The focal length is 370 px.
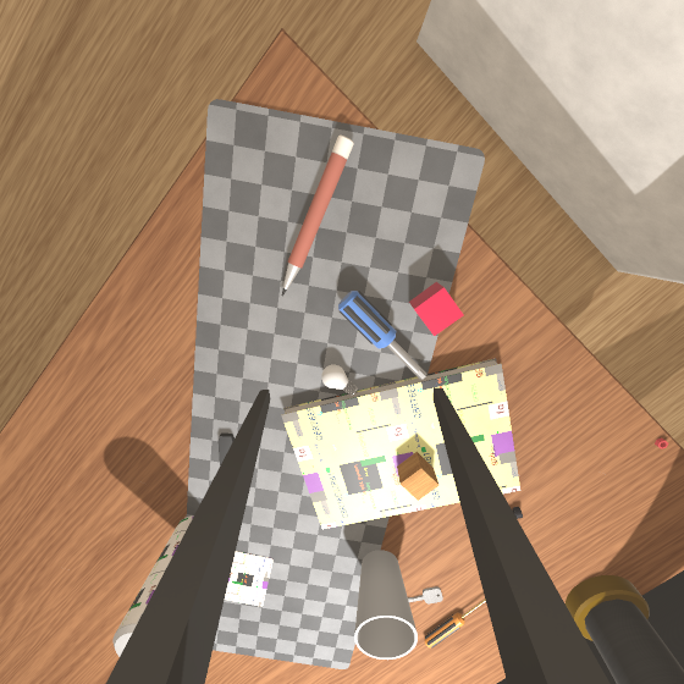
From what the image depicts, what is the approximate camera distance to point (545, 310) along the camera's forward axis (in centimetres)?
36.1

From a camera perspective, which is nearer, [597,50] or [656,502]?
[656,502]

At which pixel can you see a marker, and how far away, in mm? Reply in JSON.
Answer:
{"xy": [318, 208], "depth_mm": 321}

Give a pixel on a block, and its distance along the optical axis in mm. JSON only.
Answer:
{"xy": [436, 308], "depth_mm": 328}

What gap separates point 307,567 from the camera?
18.43 inches

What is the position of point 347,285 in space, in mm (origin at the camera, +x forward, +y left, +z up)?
(356, -5, 55)

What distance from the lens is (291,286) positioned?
1.173ft

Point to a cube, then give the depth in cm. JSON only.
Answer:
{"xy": [417, 476], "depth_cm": 37.0}

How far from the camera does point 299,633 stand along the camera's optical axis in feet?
1.658

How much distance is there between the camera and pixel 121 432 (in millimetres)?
417

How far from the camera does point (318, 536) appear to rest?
1.484ft

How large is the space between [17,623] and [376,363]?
2.075ft

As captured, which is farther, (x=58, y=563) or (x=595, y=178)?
(x=595, y=178)

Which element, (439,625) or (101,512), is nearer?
(101,512)

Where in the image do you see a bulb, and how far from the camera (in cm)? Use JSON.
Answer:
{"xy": [337, 379], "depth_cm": 36.2}

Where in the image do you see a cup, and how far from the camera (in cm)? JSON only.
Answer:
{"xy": [384, 602], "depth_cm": 38.5}

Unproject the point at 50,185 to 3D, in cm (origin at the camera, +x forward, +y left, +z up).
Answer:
(93.3, 73.6, 39.6)

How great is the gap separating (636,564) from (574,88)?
0.676 metres

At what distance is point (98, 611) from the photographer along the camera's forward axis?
19.95 inches

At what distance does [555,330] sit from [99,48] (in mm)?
1111

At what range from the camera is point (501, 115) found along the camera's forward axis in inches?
31.19

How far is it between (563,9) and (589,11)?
3.9cm

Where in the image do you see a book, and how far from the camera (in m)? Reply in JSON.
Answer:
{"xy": [391, 430], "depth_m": 0.386}
